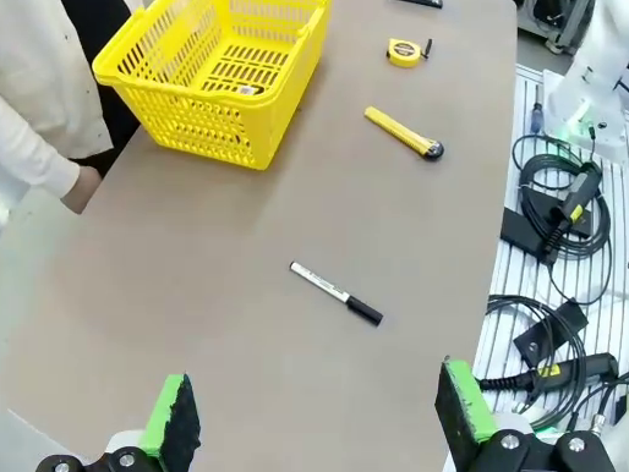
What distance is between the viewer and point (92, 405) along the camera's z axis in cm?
48.8

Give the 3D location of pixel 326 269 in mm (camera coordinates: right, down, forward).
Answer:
(15, 44, 579)

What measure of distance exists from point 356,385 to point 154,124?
17.42 inches

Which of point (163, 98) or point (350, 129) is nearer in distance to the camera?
point (163, 98)

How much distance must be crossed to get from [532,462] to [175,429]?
0.333ft

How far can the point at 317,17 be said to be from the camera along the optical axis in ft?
1.786

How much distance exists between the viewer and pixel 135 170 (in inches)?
25.50

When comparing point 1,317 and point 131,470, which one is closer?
point 131,470

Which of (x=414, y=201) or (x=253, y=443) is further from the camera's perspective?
(x=414, y=201)

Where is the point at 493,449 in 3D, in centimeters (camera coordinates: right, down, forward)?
(4.5, 5.3, 9.6)

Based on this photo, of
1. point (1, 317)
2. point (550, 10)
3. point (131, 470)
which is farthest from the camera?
point (550, 10)

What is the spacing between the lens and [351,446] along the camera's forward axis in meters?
0.477

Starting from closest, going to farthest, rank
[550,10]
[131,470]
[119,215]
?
[131,470]
[119,215]
[550,10]

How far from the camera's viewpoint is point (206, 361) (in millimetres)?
521

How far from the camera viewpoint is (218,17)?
73.0 cm

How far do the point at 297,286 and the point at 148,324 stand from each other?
20.2 cm

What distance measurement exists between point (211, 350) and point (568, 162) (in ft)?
2.636

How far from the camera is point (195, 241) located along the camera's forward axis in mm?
595

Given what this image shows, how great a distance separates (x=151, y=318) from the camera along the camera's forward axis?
544 mm

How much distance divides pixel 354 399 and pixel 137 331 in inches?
11.33

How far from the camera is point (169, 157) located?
0.660 m

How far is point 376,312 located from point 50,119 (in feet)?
2.031

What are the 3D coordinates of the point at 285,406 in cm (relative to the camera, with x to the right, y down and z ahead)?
(-3.3, 20.2, 49.8)
